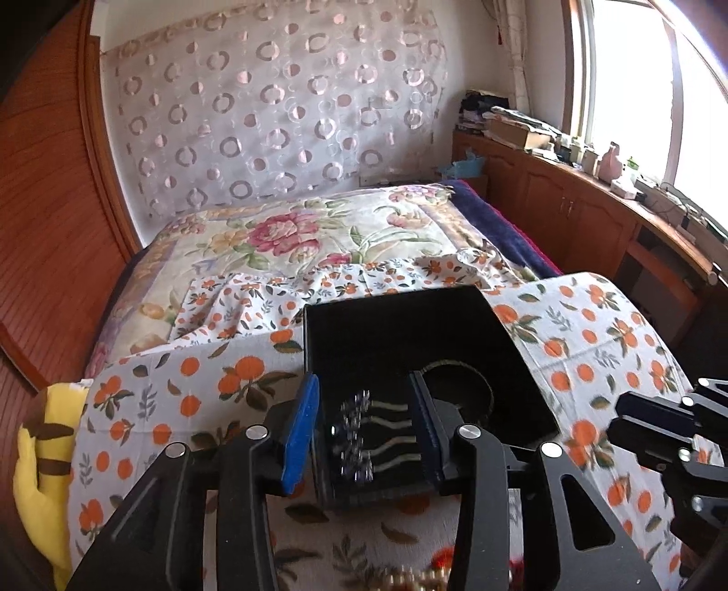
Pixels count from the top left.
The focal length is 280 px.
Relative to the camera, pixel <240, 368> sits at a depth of 21.8cm.
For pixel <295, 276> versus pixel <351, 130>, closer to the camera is pixel <295, 276>.
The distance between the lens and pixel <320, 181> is 182.1cm.
